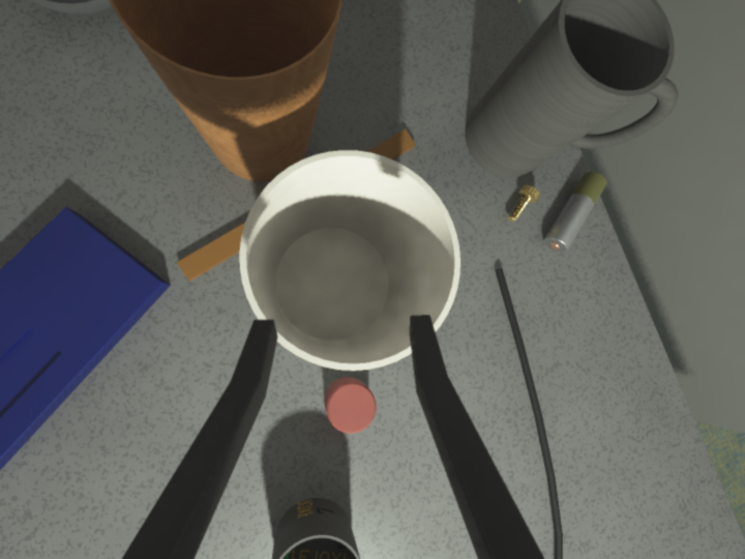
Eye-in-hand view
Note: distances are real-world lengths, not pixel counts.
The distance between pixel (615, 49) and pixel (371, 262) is 195 mm.
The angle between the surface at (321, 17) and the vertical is 4°.
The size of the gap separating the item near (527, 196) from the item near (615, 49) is 9 mm.
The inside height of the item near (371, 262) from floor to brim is 107 mm.
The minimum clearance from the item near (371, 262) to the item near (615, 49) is 98 mm.
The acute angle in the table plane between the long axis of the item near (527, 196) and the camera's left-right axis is 53°.
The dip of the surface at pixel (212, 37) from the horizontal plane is 85°.
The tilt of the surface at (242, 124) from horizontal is 86°.
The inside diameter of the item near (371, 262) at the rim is 88 mm.
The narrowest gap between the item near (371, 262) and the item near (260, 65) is 26 mm.
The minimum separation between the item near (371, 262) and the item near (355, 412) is 20 mm.
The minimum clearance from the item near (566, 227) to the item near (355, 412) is 172 mm.
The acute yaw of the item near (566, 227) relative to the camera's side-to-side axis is 55°.
